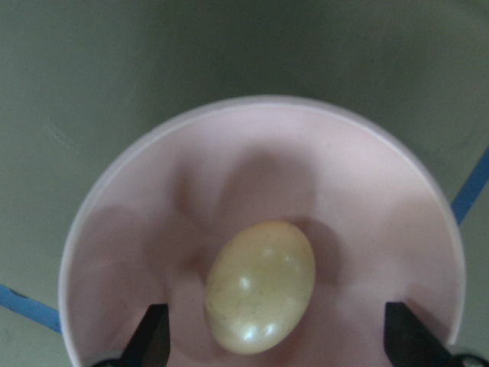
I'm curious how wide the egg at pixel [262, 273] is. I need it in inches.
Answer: 1.7 inches
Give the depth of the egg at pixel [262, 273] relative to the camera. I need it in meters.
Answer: 0.140 meters
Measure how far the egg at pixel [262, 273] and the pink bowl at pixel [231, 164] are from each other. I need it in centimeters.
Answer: 4.5 centimeters
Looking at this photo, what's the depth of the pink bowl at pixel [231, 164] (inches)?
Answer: 5.7 inches
